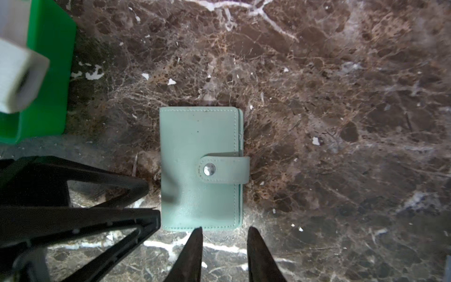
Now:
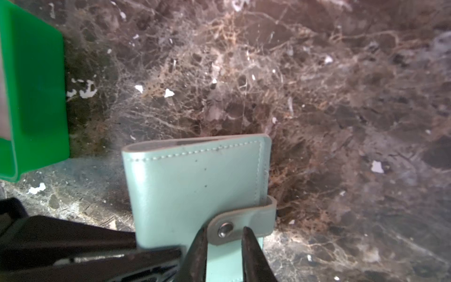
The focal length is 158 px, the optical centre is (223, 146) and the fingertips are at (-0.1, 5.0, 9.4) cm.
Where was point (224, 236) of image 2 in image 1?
[210, 175]
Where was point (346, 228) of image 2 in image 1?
[298, 185]
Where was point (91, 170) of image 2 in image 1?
[86, 145]
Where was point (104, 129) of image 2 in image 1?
[107, 108]
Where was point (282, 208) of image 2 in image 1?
[255, 173]
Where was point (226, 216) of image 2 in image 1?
[212, 158]
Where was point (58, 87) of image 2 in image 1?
[65, 67]
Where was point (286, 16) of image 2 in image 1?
[260, 39]
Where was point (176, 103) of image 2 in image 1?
[177, 90]
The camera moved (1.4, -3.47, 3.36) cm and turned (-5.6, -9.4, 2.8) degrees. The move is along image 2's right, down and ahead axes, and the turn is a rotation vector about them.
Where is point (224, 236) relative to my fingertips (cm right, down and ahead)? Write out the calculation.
In image 1: (210, 175)
Lens distortion: small
Without the rotation = (210, 175) rotated by (5.6, 9.4, -2.8) degrees = (237, 159)
Shift in y = 159 − 236 = -77 px
Pixels from centre = 159 − 146 = 13 px
Depth = (focal length × move down − pixels from centre × move ahead) / shift = (158 × (-3.47) − 13 × 3.36) / (-77) = (-548.26 − 43.68) / (-77) = -591.94 / (-77) = 7.7 cm
Right of the camera ≈ 0.0 cm
Down from the camera ≈ 4.1 cm
From the fingertips = (right, down, depth) − fingertips = (0.0, 4.1, 7.7) − (-0.1, 5.0, 9.4) = (0.1, -0.9, -1.7) cm
If I closed now, would that point be between the fingertips? maybe
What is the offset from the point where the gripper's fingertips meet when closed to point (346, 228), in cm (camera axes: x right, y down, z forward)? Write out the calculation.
In image 1: (298, 185)
Lens distortion: small
Without the rotation = (298, 185) rotated by (5.6, 9.4, -2.8) degrees = (333, 167)
Shift in y = 167 − 228 = -61 px
Pixels from centre = 167 − 146 = 21 px
Depth = (focal length × move down − pixels from centre × move ahead) / shift = (158 × (-3.47) − 21 × 3.36) / (-61) = (-548.26 − 70.56) / (-61) = -618.82 / (-61) = 10.1 cm
Right of the camera ≈ 7.9 cm
Down from the camera ≈ 4.9 cm
From the fingertips = (right, down, depth) − fingertips = (7.9, 4.9, 10.1) − (-0.1, 5.0, 9.4) = (8.0, -0.1, 0.7) cm
If I closed now, would that point be between the fingertips? no
